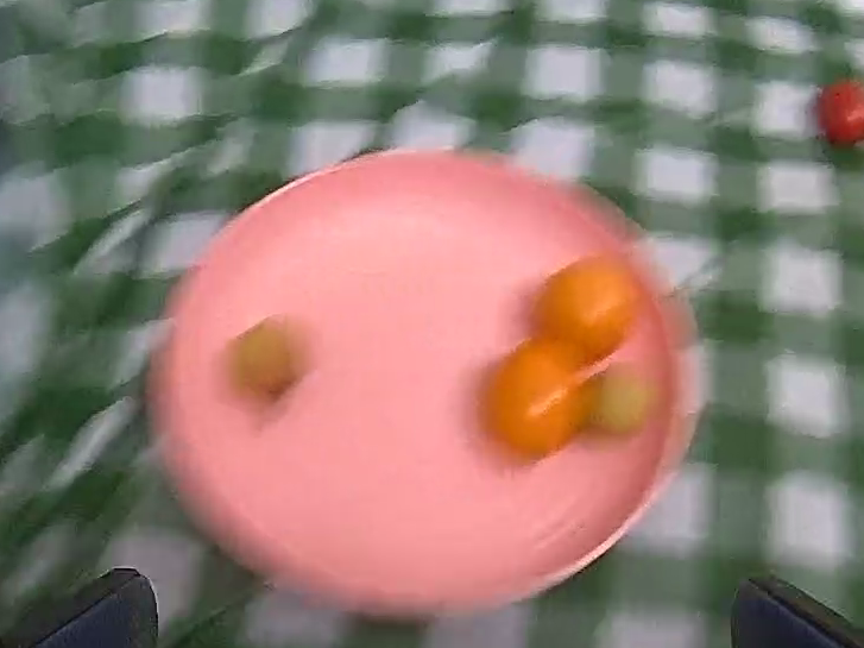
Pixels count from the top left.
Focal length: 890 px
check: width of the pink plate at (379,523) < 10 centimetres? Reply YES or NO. NO
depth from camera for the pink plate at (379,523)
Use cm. I'd say 31.7 centimetres.
